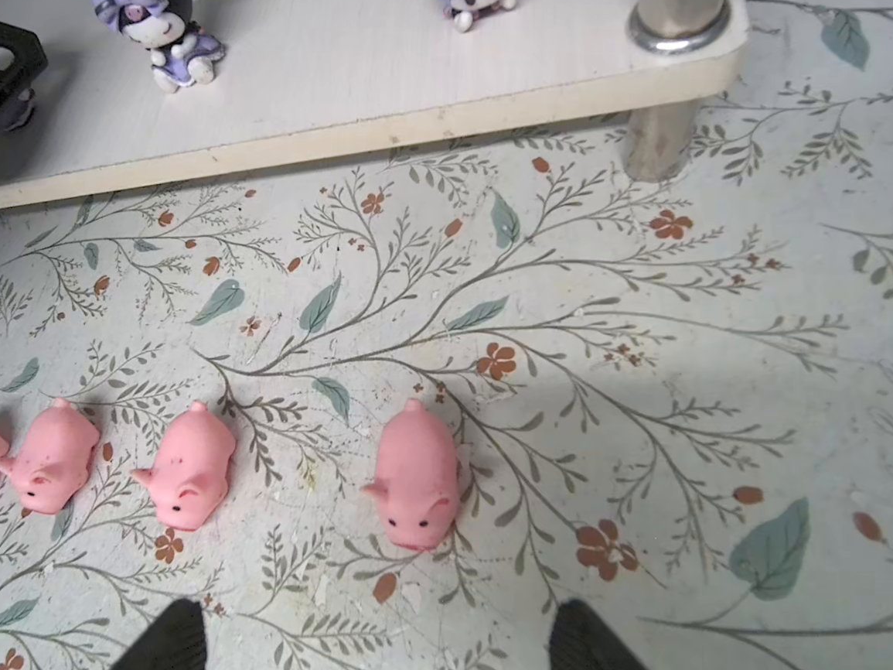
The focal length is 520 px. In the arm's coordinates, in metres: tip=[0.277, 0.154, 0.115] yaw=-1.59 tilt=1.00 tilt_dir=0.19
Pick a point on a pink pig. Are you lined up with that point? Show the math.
Pink pig: pixel (185, 482)
Where the gripper would land if it went straight down: (466, 630)
Gap right in the picture ≈ -0.106 m
Gap up in the picture ≈ 0.051 m
Picture right, in the arm's axes = (cos(yaw), sin(yaw)) = (cos(-1.59), sin(-1.59)) = (-0.019, -1.000)
Picture up, in the arm's axes = (-sin(yaw), cos(yaw)) = (1.000, -0.019)
Move = gap right * picture right + gap up * picture up = -0.106 * (-0.019, -1.000) + 0.051 * (1.000, -0.019) = (0.053, 0.105) m
Goal = tip + move = (0.277, 0.154) + (0.053, 0.105) = (0.330, 0.259) m
Length of the move = sqrt(0.053^2 + 0.105^2) = 0.118 m
Lined up (within 0.02 m)? 0.118 >= 0.02, so no
